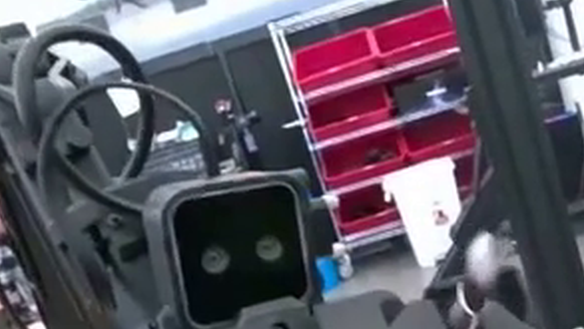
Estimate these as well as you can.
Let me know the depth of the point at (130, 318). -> 26.2 centimeters
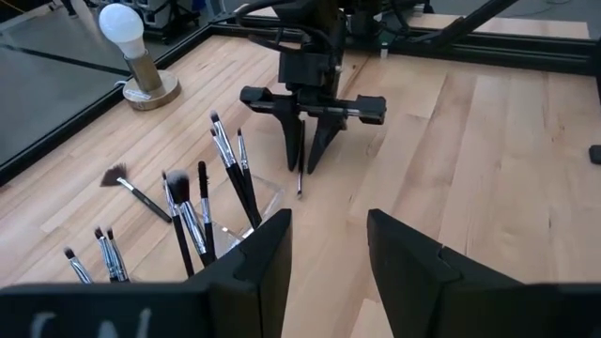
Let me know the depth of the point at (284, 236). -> 8.4 centimeters
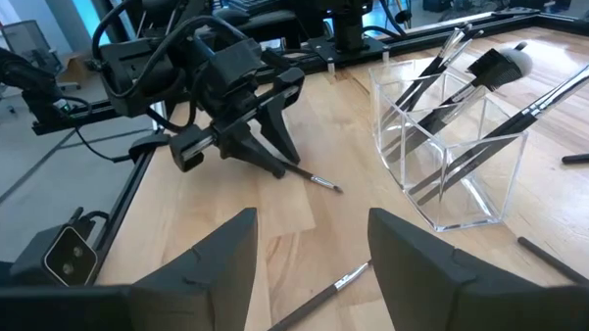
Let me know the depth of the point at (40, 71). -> 57.1 centimeters
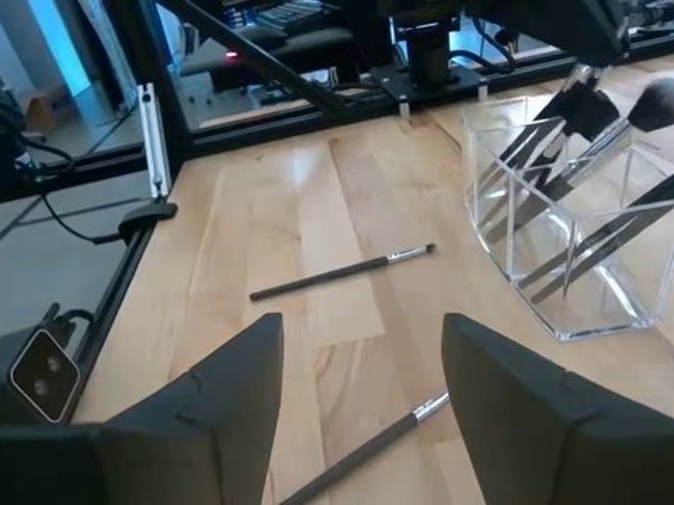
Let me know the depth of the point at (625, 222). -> 22.4 centimeters
